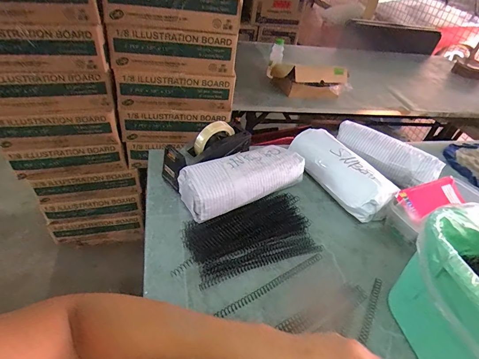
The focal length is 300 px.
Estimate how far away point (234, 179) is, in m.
0.610
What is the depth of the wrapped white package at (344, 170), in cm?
70.2
